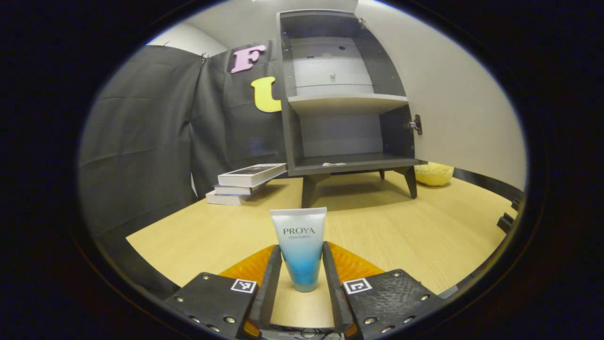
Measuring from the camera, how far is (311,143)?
633 mm

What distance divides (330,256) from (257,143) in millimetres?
917

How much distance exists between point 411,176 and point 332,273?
1.387ft

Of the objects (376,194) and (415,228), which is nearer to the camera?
(415,228)

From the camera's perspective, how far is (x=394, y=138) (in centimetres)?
46.6

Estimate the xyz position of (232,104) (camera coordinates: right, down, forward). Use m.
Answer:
(-0.480, -0.534, 0.877)

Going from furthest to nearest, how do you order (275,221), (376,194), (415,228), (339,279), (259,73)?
(259,73)
(376,194)
(415,228)
(275,221)
(339,279)

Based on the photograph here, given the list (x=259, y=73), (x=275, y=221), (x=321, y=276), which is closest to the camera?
(x=275, y=221)

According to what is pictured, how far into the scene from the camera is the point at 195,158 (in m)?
0.909

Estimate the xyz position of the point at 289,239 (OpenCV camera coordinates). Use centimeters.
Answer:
(-1.1, 7.1, 12.7)

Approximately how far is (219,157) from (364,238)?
103.9cm

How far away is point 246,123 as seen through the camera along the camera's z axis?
898 mm

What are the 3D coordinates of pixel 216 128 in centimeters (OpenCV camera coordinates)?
(-59.1, -34.4, 89.9)

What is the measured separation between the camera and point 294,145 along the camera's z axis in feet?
1.333

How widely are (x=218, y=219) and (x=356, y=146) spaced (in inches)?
24.68

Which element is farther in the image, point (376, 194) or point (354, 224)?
point (376, 194)

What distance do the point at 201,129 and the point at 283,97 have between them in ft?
2.846

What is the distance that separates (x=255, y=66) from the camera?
0.831 m

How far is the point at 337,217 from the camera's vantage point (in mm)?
362

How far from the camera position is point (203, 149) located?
92.1 centimetres

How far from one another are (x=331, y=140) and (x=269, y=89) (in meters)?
0.610

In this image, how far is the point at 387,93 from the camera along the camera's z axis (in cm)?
45.2

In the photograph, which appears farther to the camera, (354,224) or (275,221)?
(354,224)
